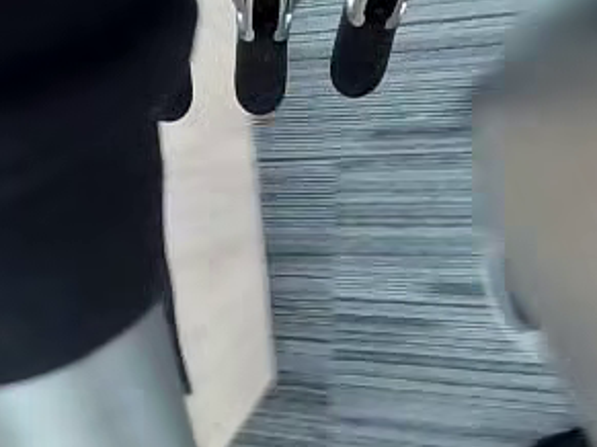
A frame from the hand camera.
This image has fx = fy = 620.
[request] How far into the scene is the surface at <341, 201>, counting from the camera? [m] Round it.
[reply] 0.62 meters
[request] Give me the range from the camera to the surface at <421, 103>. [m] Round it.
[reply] 0.60 meters
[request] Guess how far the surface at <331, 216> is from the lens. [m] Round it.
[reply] 0.63 meters
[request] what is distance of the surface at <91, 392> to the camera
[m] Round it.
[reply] 0.05 meters
